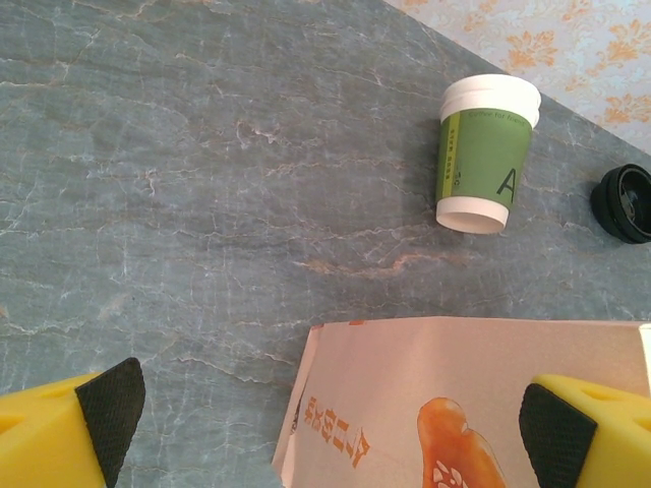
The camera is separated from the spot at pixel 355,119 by 0.39 m.
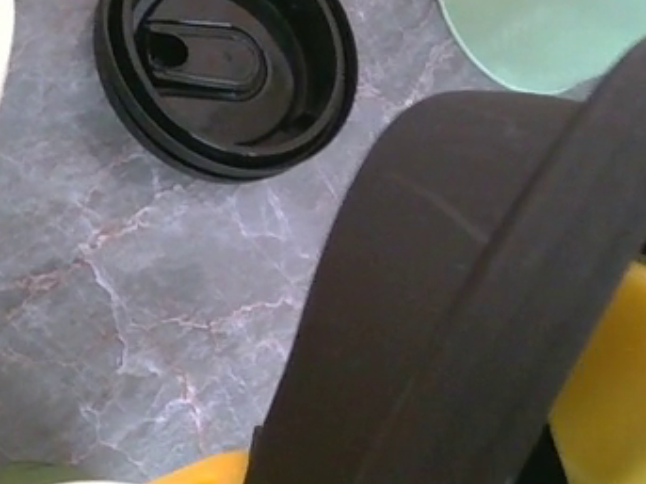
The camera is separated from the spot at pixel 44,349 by 0.24 m.
